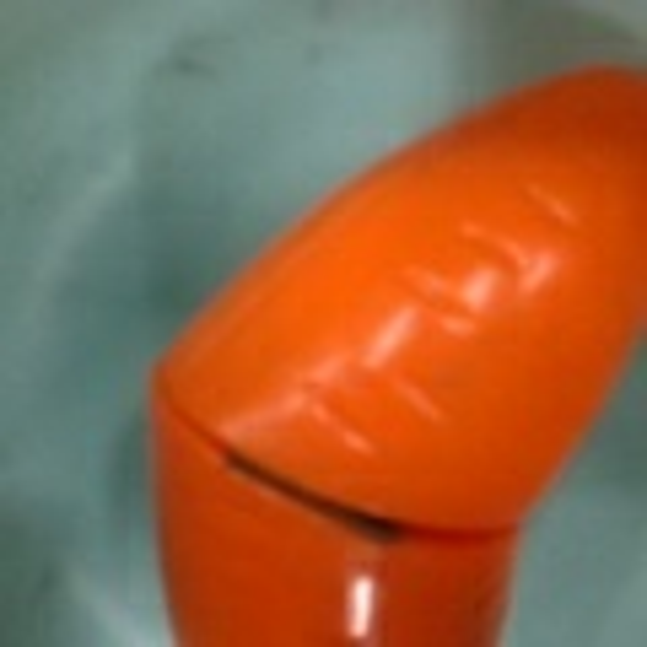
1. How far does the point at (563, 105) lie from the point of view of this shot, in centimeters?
It's roughly 7.1 cm from the lens.
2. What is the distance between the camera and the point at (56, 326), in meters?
0.093 m.
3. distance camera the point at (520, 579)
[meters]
I'd say 0.105 m.
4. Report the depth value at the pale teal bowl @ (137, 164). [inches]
Around 3.4 in.
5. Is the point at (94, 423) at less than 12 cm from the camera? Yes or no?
Yes
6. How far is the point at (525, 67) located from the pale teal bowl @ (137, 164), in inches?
Roughly 1.6 in.
